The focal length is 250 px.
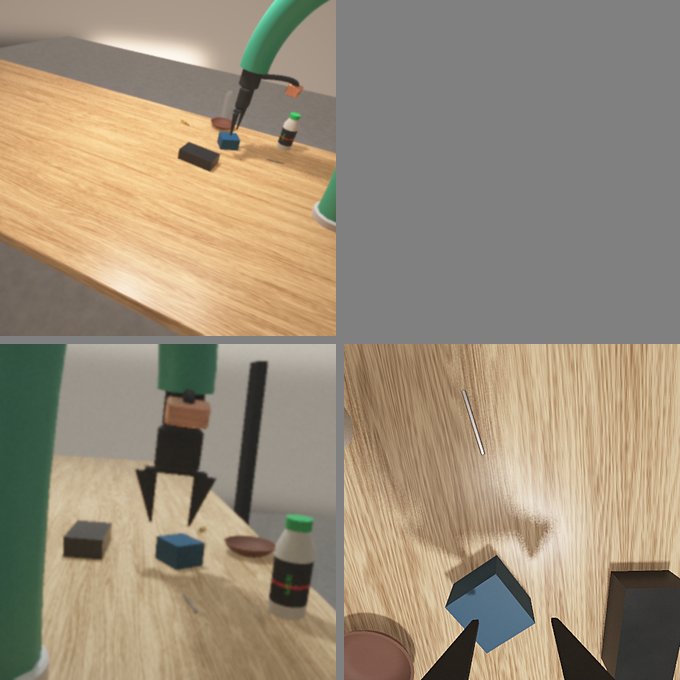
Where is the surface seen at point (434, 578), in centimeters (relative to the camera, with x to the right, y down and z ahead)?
(-7.1, 6.2, 22.8)

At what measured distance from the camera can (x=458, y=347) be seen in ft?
0.598

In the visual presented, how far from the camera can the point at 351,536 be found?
21.5 cm

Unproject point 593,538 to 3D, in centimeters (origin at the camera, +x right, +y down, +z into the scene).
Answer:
(7.5, 2.4, 22.4)

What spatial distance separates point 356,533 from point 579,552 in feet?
0.650

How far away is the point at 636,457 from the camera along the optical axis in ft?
0.680

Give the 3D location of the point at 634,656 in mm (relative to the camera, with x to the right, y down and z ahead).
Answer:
(111, 131, 221)

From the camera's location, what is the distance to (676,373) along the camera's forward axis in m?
0.192

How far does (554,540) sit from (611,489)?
68 millimetres

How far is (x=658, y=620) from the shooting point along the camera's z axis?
0.213m

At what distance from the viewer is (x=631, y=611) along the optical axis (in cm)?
21.0

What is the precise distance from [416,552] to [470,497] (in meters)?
0.071

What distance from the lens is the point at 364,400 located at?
7.44 inches

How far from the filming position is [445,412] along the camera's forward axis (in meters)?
0.193

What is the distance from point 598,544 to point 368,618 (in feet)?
0.751

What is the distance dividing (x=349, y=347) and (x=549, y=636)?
0.979 ft

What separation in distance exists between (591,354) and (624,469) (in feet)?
0.307

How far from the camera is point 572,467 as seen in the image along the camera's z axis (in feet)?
0.679
